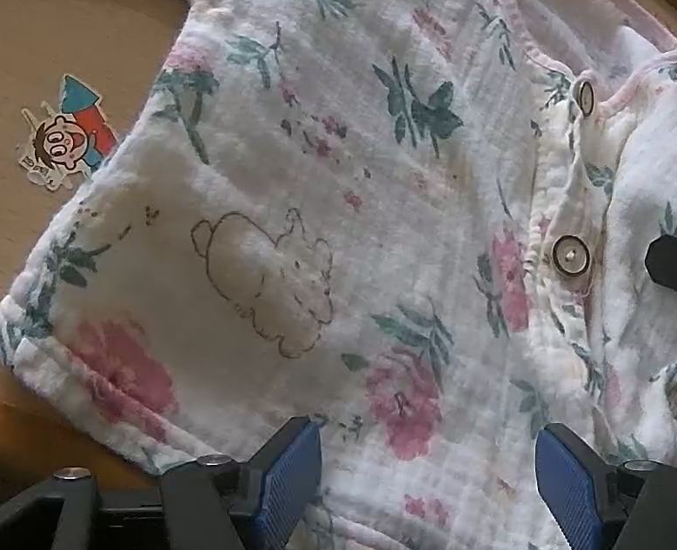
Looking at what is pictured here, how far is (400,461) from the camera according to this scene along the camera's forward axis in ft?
0.557

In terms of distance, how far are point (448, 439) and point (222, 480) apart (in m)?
0.094

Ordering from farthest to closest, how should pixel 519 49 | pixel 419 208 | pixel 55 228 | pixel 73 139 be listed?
pixel 519 49, pixel 419 208, pixel 73 139, pixel 55 228

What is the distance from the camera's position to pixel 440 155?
217 mm

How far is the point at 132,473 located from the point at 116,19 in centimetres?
13.4

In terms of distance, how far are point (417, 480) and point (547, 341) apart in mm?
66

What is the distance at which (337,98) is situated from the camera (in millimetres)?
200

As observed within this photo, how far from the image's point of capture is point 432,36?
0.770 feet

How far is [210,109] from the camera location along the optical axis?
0.166m

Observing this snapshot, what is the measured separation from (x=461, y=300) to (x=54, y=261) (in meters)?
0.120

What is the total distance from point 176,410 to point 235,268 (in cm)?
3.8

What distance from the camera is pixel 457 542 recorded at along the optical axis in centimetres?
16.1

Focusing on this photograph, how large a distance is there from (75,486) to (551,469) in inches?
3.47

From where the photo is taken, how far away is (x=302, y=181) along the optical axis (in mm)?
183

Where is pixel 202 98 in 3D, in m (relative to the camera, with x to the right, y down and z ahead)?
(-0.037, -0.046, 0.165)

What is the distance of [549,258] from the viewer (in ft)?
0.704

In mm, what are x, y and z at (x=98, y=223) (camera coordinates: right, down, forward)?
(-55, -12, 143)

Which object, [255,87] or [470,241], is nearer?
[255,87]

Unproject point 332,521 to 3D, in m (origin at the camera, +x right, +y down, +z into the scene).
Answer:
(-0.003, 0.060, 0.151)

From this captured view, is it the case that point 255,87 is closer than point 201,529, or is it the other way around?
point 201,529

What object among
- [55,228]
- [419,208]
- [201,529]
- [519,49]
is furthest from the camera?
[519,49]

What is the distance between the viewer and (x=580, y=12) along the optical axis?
0.291 m
